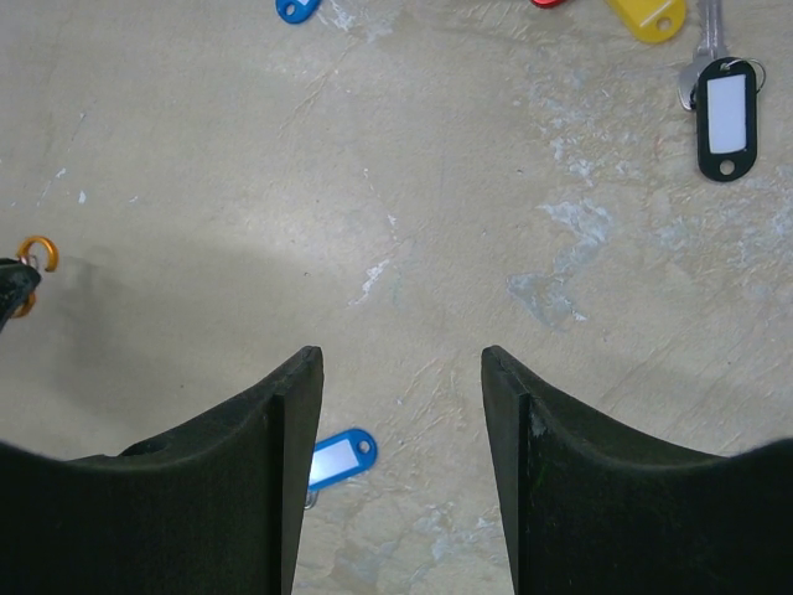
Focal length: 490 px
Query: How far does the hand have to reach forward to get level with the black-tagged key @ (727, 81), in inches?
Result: 4.3
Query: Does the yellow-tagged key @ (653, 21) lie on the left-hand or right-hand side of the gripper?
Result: right
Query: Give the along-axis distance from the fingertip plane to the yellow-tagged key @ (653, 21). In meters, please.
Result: 0.141
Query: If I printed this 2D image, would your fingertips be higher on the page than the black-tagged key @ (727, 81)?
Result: no
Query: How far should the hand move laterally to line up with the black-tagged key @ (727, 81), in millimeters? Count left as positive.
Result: -132
